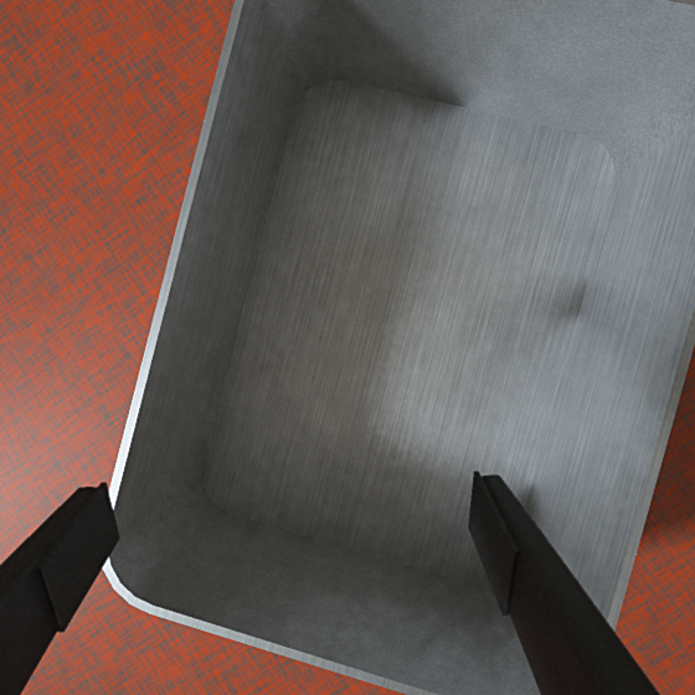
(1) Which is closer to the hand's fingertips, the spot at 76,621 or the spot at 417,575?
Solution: The spot at 417,575
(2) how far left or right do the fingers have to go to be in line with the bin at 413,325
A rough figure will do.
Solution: Right by 0.05 m
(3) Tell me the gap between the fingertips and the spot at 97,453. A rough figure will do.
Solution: Approx. 0.18 m
